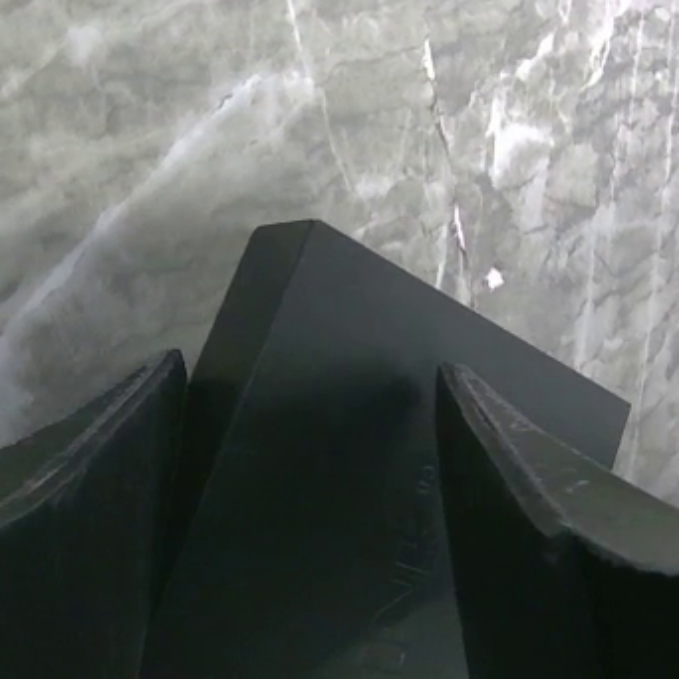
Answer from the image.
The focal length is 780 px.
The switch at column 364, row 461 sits 14.9 centimeters from the camera.
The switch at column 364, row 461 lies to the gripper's right.
